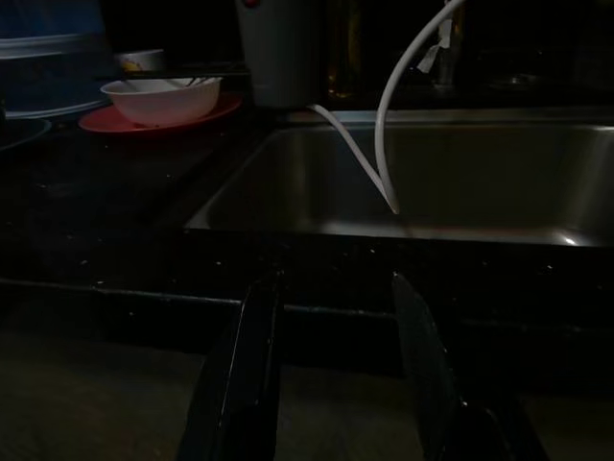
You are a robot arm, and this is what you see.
Depth ordering question: the surface at (204,410) in front of the surface at (261,68) relative to the camera?
Yes.
Taking the surface at (428,441) as the closer one, how much farther is the surface at (494,321) in meters?
0.098 meters.
How far does the camera sit from the surface at (259,141) in meters?
0.548 meters.
What depth would a depth sensor at the camera report for the surface at (445,220) in meters?
0.642 meters.
